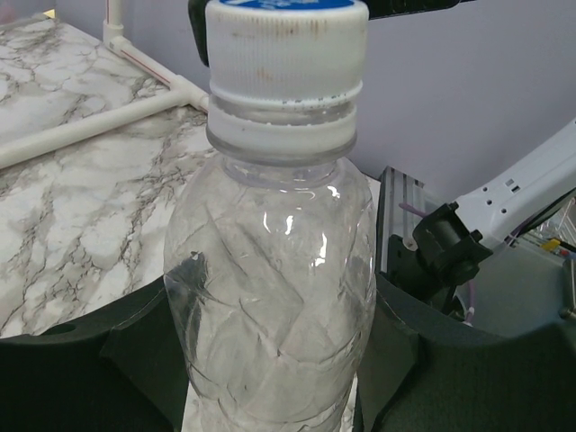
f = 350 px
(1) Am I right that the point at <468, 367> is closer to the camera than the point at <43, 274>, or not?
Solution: Yes
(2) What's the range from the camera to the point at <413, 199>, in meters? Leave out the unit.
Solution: 0.722
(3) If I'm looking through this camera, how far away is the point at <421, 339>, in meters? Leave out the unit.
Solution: 0.065
